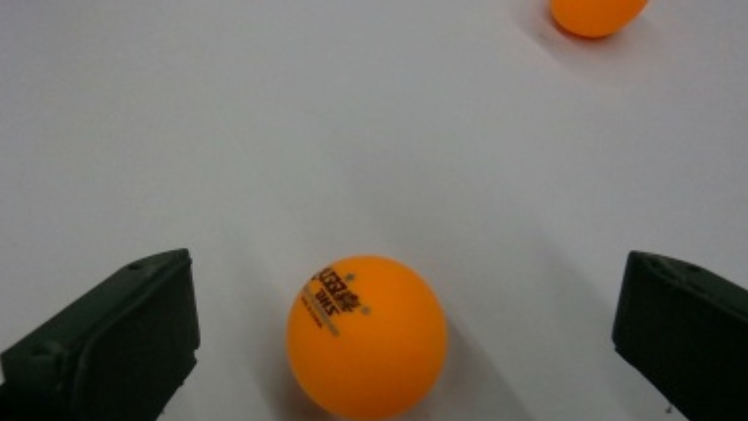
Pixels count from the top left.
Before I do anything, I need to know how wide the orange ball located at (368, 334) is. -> The breadth of the orange ball located at (368, 334) is about 1.4 inches.
